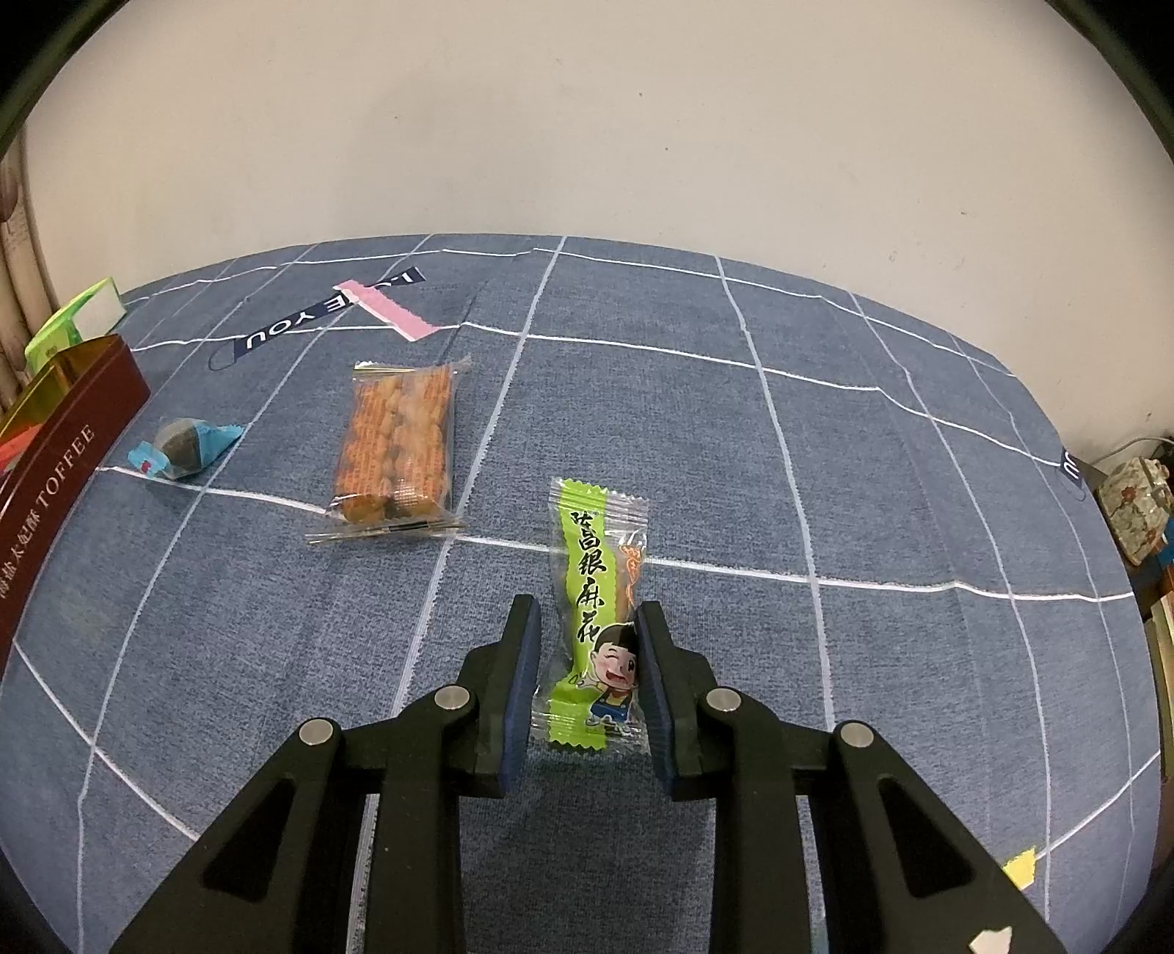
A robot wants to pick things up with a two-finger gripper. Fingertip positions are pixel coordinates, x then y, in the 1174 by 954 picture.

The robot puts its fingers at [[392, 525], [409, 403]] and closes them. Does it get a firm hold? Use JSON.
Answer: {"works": false, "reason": "too_narrow"}

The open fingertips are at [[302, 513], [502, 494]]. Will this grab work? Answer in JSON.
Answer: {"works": true}

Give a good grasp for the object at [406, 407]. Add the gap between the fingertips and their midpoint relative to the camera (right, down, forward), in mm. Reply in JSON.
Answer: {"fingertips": [[324, 469], [482, 444]], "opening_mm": 64, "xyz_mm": [-69, -16, 158]}

